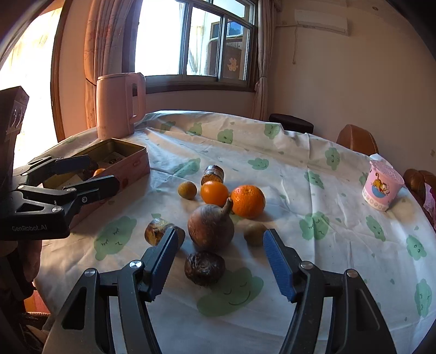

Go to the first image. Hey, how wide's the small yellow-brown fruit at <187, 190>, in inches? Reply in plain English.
Somewhere near 1.1 inches.
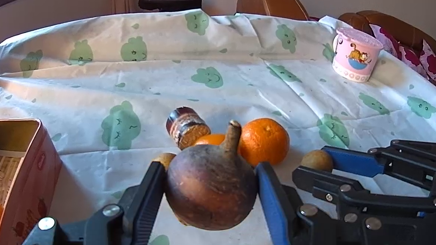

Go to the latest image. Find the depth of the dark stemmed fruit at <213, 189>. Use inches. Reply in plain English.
3.8 inches, roughly.
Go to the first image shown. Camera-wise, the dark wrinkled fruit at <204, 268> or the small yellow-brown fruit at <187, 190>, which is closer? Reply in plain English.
That would be the dark wrinkled fruit.
